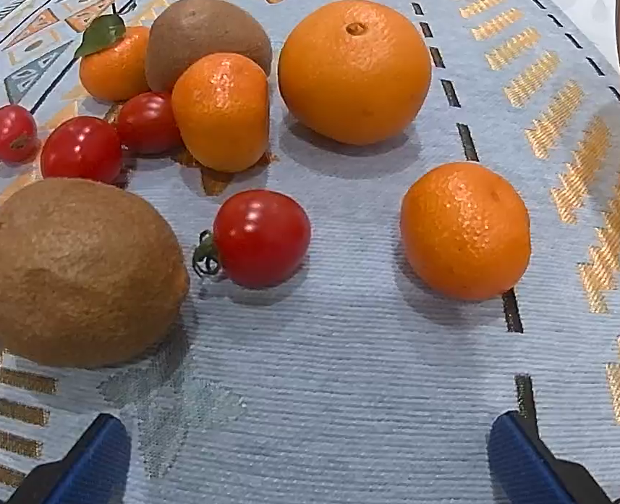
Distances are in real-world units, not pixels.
Let me check the distance from pixel 399,268 to pixel 111,326.
~9.0 centimeters
Which is the closer of the two, pixel 409,452 or pixel 168,195?
pixel 409,452
Please tell me the depth of pixel 399,268 as seen from the camera.
~14.4 centimeters
Tell me the distance from the camera to pixel 111,326.
~9.8 centimeters
